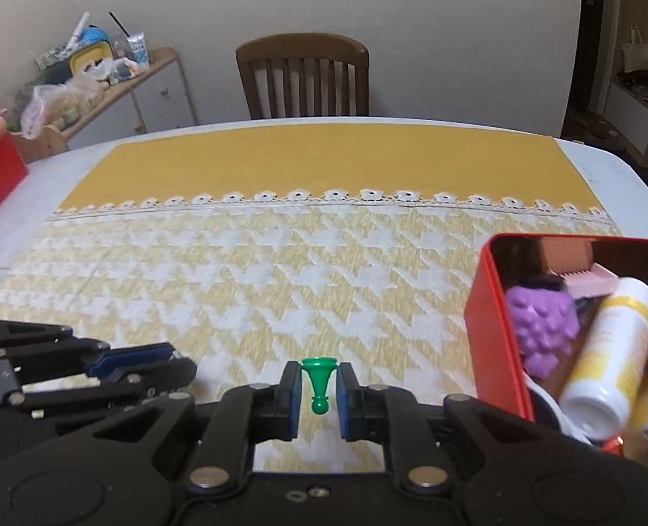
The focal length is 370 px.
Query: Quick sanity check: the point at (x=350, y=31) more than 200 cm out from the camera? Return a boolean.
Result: false
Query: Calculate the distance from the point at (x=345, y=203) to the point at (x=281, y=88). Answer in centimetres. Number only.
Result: 90.7
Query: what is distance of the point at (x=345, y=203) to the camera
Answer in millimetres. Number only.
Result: 346
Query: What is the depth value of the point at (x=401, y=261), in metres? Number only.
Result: 0.289
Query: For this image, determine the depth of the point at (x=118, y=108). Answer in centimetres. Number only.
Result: 76.5
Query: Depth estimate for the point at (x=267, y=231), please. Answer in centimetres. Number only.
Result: 32.9
